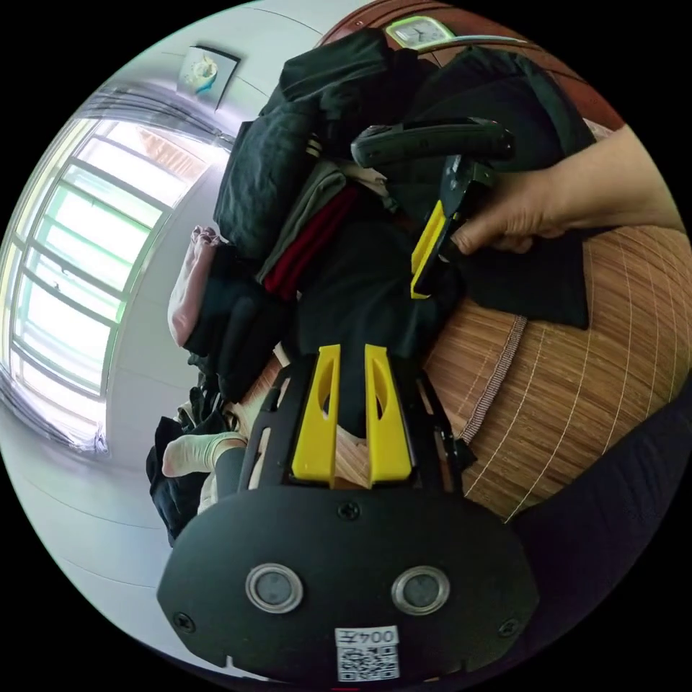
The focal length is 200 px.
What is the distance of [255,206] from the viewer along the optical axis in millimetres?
333

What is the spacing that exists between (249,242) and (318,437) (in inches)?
18.49

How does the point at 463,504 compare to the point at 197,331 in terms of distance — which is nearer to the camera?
the point at 463,504

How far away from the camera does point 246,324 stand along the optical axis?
47.1 cm

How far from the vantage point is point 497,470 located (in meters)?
0.146

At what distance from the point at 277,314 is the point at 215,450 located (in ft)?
1.310

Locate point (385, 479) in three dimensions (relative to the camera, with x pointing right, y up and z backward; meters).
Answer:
(0.012, -0.043, -0.061)

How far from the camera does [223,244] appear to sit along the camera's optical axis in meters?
0.399

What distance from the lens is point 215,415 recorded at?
0.635 meters

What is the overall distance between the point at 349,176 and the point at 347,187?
0.025 m

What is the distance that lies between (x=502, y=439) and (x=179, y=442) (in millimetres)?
718

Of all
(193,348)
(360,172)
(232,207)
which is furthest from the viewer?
(193,348)

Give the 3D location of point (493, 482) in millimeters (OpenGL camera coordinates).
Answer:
(141, -127, -144)

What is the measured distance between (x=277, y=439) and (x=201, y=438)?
59.7cm

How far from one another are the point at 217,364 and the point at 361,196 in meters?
0.576

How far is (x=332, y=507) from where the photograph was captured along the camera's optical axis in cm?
4.6

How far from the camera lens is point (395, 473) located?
61 mm

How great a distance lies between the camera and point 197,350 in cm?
46.1

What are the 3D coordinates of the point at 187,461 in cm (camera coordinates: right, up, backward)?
(-45.5, -30.7, -41.3)

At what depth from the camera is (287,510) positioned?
4.5cm

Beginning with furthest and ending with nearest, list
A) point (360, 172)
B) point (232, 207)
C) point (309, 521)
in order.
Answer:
point (232, 207)
point (360, 172)
point (309, 521)

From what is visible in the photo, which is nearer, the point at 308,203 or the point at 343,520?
the point at 343,520

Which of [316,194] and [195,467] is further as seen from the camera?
[195,467]
